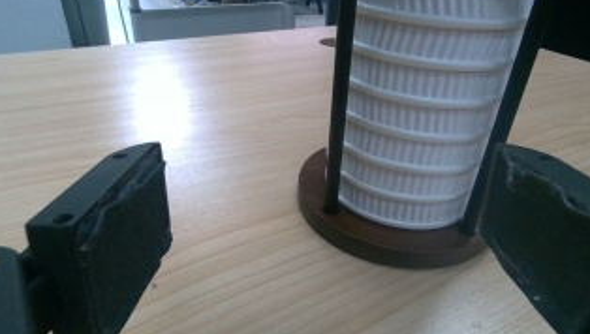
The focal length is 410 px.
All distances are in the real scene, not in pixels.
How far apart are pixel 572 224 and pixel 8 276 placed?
0.10 meters

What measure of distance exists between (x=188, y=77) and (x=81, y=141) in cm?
13.8

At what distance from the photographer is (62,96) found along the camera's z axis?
336 mm

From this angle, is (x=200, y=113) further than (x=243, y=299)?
Yes

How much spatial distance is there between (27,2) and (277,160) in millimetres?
1596

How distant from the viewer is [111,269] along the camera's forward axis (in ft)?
0.25

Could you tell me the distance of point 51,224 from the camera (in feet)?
0.22

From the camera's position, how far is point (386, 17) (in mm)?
150

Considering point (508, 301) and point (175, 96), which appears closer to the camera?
point (508, 301)

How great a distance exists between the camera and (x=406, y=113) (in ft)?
0.53

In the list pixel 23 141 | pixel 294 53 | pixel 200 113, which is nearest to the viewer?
pixel 23 141

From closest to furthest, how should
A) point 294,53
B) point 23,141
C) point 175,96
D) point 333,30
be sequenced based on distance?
1. point 23,141
2. point 175,96
3. point 294,53
4. point 333,30

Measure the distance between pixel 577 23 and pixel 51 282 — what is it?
2.634ft

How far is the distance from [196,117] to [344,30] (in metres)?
0.18

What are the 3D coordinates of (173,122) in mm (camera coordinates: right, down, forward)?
(-89, -32, 301)

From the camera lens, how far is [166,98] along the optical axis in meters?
0.34

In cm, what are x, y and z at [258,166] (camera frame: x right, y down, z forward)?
(-2.3, -0.1, 25.4)

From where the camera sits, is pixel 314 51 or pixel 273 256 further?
pixel 314 51

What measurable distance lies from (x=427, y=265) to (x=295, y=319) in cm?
6.5

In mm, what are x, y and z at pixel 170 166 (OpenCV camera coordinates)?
(-76, -1, 251)

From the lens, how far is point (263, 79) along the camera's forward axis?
38.7 cm

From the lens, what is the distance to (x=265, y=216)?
0.21m

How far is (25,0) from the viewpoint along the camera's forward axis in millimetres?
1423
